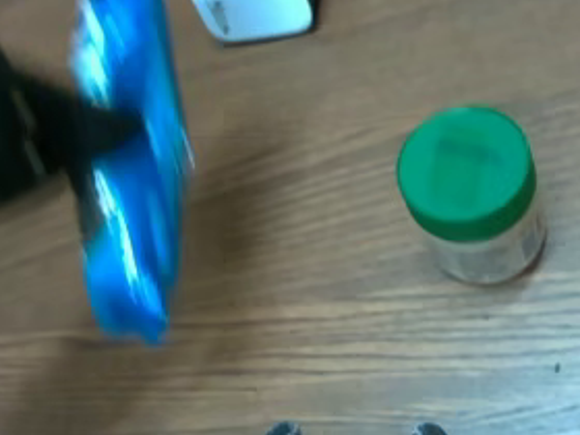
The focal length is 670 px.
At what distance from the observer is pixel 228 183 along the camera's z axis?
48.4cm

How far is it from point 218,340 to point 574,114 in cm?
26.2

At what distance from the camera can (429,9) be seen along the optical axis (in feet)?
1.588

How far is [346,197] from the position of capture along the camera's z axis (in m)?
0.437

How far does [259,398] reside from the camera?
398 mm

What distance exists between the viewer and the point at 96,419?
1.437 feet

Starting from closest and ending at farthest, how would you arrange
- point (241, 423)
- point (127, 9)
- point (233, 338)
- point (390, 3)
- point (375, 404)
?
point (127, 9)
point (375, 404)
point (241, 423)
point (233, 338)
point (390, 3)

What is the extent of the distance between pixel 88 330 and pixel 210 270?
0.316ft

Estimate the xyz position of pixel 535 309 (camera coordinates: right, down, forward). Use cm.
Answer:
(13.4, 5.0, 35.6)

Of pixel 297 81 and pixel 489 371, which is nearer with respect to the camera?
pixel 489 371

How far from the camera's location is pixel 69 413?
448 mm

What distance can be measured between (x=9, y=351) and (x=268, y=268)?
0.660 feet

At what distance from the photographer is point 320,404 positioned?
1.251 feet

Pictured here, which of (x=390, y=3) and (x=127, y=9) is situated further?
(x=390, y=3)

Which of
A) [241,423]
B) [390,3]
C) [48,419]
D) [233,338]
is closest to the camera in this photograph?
[241,423]

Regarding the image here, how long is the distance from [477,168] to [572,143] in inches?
4.44

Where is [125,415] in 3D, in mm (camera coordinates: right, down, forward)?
(-102, 123, 430)

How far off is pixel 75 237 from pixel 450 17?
1.050ft

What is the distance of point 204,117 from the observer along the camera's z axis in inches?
20.60

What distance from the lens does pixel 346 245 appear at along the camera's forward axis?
1.384 ft

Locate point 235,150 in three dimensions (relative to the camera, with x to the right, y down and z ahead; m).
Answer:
(-0.039, -0.049, 0.495)

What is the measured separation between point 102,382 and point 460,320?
236mm
